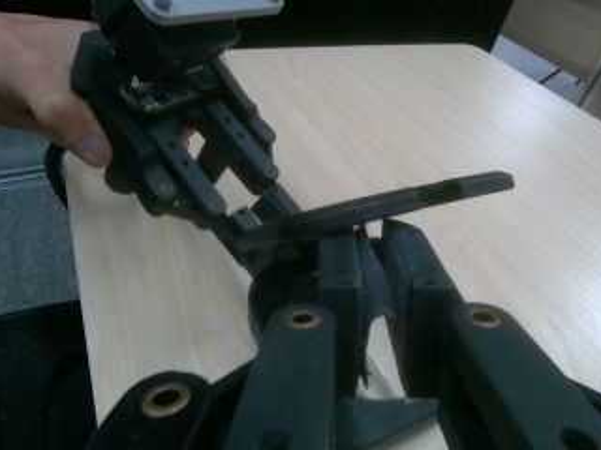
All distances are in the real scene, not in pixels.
Q: Between point 530,29 and point 382,349, how far is it? Answer in a sentence.
A: It comes to 167.0 cm.
Q: Is it point 318,59 or point 359,104 that's closer to the camera? Answer in a sentence.
A: Point 359,104 is closest.
Q: Please tell me the depth of point 472,122 as seen from the camera. Answer in a sentence.
A: It's about 44.6 cm away.
Q: Need depth of point 530,29 from the camera. Tell me briefly.
A: About 145.1 cm from the camera.
Q: How far away from the viewer does point 4,237 sit? Tell me briefly.
A: Depth: 110.1 cm.
Q: What's the camera's distance to point 207,306? Tell me briefly.
A: Somewhere near 24.4 cm.
Q: the depth at point 382,349? Tell me briefly.
A: Looks like 23.1 cm.
Q: Judging from the image, how far is point 472,122 from point 359,104? Answer in a sentence.
A: They're about 12.9 cm apart.
